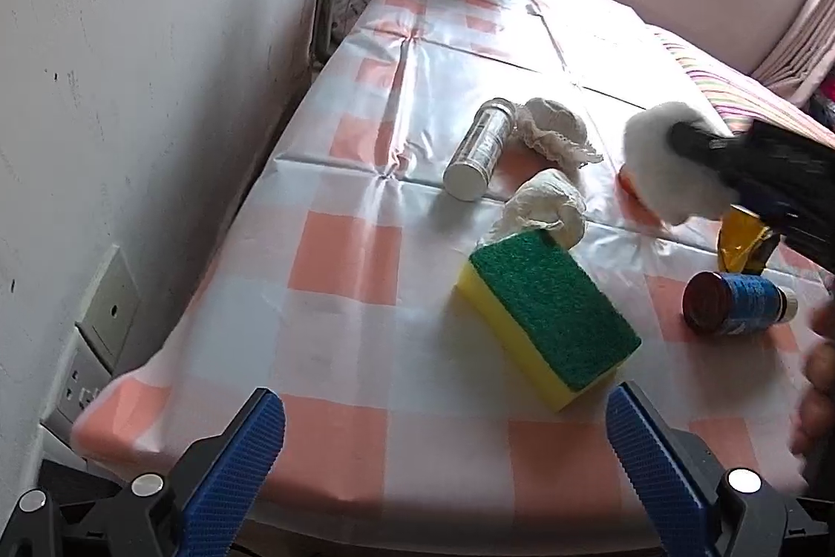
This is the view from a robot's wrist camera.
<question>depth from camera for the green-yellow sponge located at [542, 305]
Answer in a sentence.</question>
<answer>The green-yellow sponge located at [542, 305] lies at roughly 21.9 cm from the camera.</answer>
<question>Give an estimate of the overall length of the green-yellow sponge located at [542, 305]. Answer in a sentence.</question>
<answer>The overall length of the green-yellow sponge located at [542, 305] works out to 8.7 cm.</answer>
